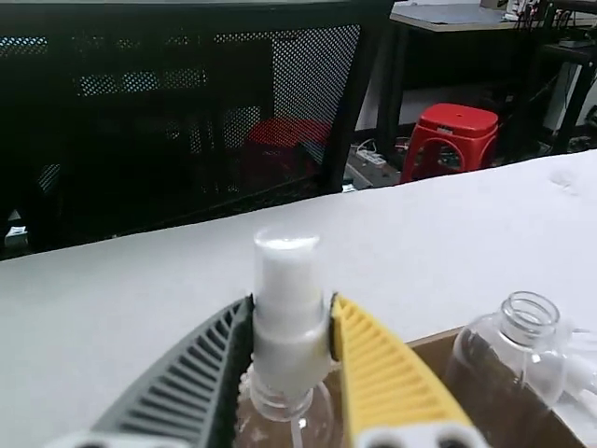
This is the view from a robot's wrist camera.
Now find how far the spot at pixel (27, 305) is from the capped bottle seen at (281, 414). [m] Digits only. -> 0.281
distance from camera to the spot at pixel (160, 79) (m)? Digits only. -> 0.418
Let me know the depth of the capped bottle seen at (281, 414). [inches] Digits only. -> 5.2
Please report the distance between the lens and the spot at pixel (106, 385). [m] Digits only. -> 0.267
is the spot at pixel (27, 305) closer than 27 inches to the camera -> yes
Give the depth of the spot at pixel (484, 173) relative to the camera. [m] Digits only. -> 0.501
